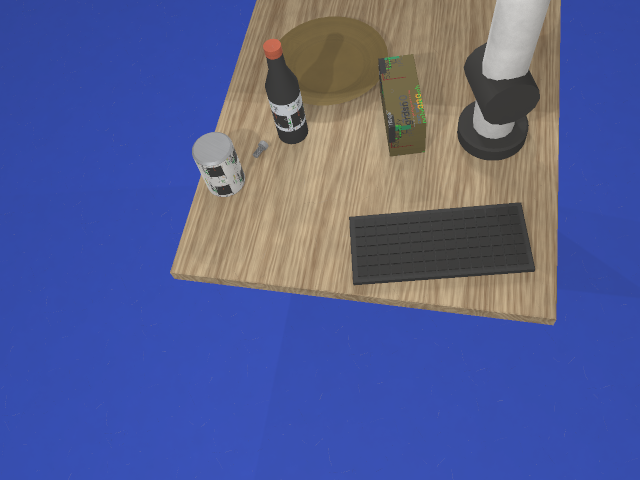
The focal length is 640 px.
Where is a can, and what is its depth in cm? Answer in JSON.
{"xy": [218, 164], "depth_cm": 112.2}
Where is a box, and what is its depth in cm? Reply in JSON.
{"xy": [402, 105], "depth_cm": 115.7}
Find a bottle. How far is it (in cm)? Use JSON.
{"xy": [284, 96], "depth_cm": 113.6}
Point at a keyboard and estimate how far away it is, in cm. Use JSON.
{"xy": [440, 244], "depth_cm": 109.6}
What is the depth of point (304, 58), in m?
1.355
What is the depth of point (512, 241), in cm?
108.3
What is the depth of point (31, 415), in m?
2.046
